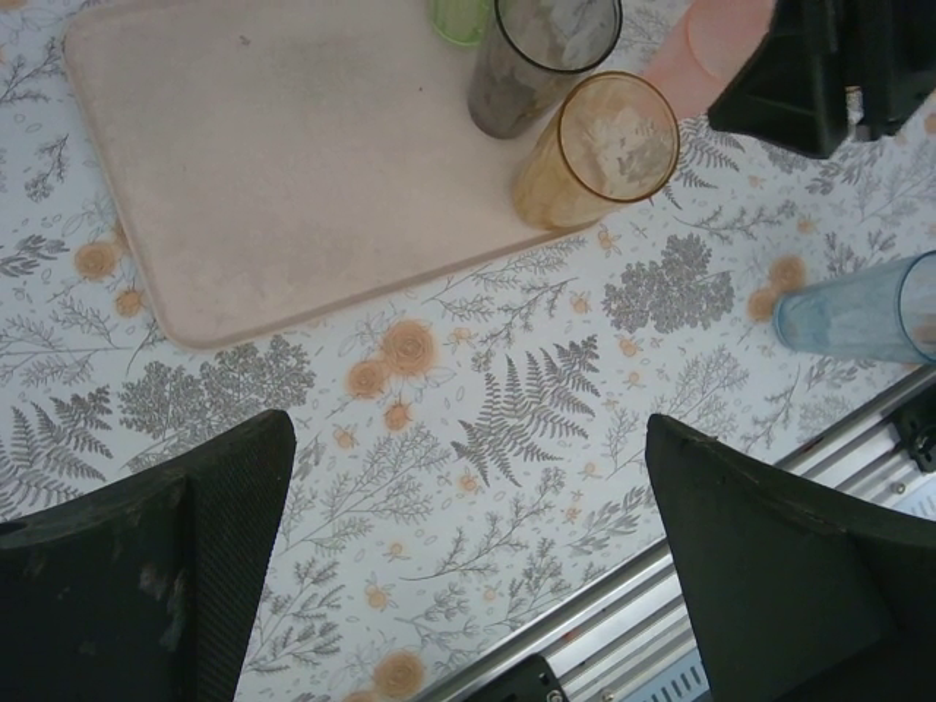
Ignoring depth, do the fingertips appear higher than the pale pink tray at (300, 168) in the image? No.
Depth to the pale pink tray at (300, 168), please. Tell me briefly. Roughly 17.8 in from the viewpoint.
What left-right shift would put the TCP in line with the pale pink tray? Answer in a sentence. It's 5.3 in left.
